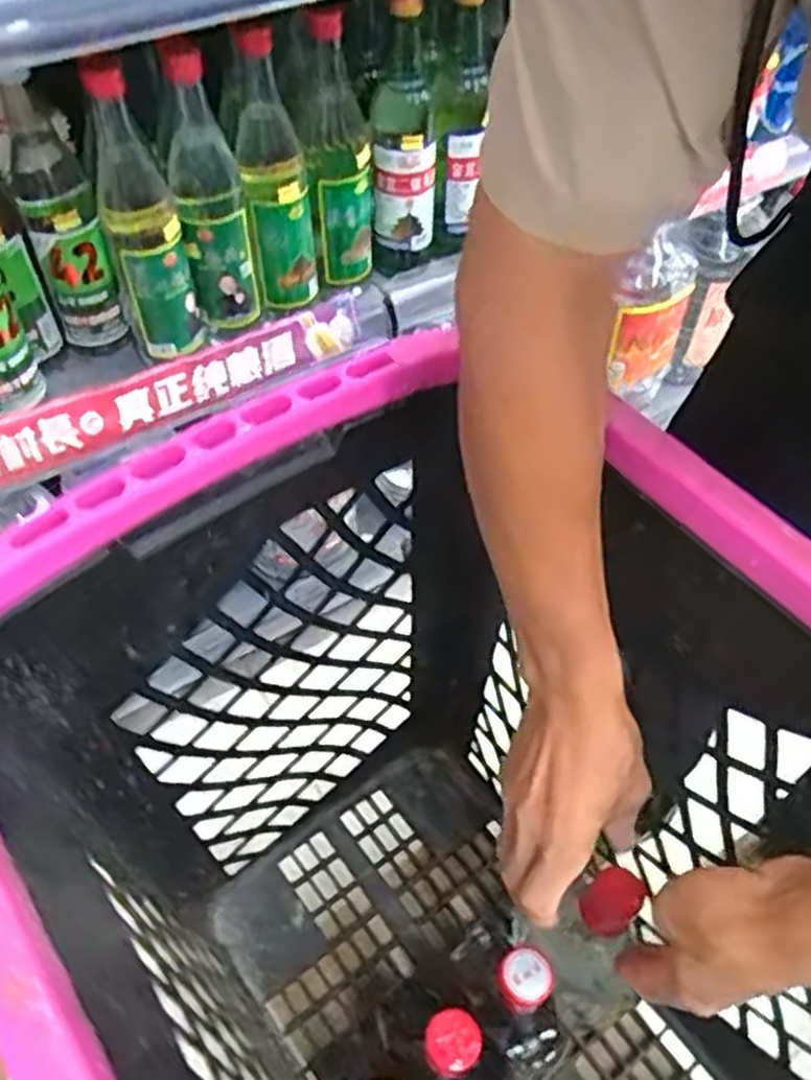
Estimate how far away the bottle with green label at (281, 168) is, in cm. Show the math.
Endpoints: (244, 25), (298, 309)
Real span: about 25.4 cm
Span in the image = sqrt((298 - 244)^2 + (309 - 25)^2) = 289 px
Focal length: about 830 px
Distance = focal length * real span / span in the image = 830 * 25.4 / 289 = 72.9 cm
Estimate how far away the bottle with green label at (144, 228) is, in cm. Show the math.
Endpoints: (91, 57), (181, 357)
Real span: about 26.2 cm
Span in the image = sqrt((181 - 91)^2 + (357 - 57)^2) = 313 px
Distance = focal length * real span / span in the image = 830 * 26.2 / 313 = 69.5 cm
